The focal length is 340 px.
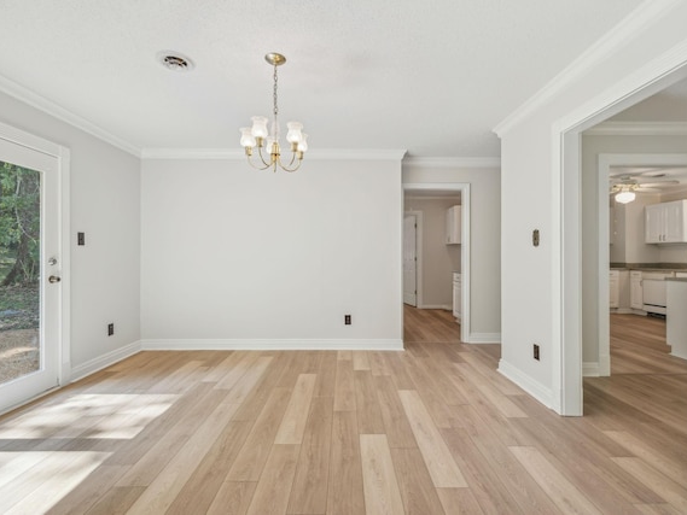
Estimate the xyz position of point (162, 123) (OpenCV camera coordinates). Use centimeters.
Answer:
(-175, -129, 334)

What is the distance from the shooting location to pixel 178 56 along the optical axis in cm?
216

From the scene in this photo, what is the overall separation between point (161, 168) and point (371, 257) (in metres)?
2.77

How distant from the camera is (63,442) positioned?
2.14 meters

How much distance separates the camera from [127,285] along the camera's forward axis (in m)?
3.96

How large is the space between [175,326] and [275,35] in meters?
3.50

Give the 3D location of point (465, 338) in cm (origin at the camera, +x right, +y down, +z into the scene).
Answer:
(163, 108, 450)

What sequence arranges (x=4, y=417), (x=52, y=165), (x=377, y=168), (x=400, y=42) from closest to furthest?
(x=400, y=42) < (x=4, y=417) < (x=52, y=165) < (x=377, y=168)

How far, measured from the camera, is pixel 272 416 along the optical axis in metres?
2.42

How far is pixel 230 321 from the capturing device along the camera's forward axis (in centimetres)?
420

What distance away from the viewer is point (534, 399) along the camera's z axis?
2.68m

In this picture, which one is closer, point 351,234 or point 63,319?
point 63,319

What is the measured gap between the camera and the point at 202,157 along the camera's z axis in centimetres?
417

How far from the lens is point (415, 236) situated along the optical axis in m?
7.38

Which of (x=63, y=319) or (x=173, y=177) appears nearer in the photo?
(x=63, y=319)

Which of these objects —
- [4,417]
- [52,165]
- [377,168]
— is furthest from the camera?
[377,168]

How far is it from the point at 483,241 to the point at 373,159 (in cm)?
184

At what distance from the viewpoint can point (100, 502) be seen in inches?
62.9

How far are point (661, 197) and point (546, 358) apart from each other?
276 inches

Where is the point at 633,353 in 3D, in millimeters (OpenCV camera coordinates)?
(3375, 1125, 3868)

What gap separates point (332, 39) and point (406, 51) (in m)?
0.46

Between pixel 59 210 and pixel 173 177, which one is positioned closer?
pixel 59 210

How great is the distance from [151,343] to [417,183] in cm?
388
